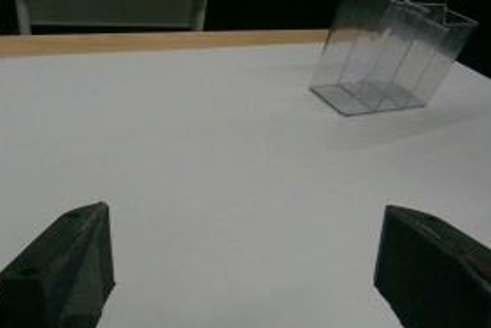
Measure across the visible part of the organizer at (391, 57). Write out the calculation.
Physical size ≈ 13.1 cm
Edges: (321, 57), (455, 57)
Size in pixels = 455 - 321 = 134 px
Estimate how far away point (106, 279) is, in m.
0.09
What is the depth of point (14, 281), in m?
0.06
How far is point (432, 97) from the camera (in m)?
0.43
